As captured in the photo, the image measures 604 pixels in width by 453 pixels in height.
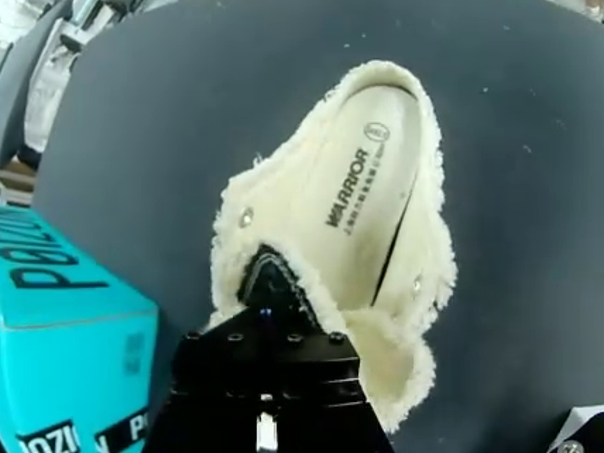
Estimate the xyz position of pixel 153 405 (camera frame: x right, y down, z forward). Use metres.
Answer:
(-0.151, 0.199, 0.250)

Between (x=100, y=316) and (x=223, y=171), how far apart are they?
161 millimetres

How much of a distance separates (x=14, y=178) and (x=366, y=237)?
1406 millimetres

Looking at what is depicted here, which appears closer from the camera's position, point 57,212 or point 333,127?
point 333,127

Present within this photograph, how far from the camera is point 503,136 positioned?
0.570 feet

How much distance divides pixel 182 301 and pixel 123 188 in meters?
0.149

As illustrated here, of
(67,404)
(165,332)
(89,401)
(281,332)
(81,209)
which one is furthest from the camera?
(81,209)

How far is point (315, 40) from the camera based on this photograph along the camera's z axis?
227 mm

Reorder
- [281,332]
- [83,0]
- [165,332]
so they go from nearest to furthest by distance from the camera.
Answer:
[281,332]
[165,332]
[83,0]

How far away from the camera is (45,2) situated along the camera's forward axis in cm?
167.6

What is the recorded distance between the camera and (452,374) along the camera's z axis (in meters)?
0.173

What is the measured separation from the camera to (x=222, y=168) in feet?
0.804

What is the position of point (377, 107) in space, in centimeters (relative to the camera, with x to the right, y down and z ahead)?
(4.7, -7.0, 16.5)

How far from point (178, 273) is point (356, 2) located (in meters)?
0.302

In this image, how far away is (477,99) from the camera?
18.1 cm

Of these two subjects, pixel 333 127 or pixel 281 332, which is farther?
pixel 333 127

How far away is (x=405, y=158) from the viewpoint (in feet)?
0.490

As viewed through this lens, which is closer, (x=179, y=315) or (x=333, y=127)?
(x=333, y=127)

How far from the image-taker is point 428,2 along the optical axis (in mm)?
194

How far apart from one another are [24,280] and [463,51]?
410 mm

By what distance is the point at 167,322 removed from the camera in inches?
9.88

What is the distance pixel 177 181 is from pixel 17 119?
99.9cm

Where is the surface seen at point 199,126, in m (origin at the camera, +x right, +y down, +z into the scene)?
(-0.096, -0.094, 0.259)
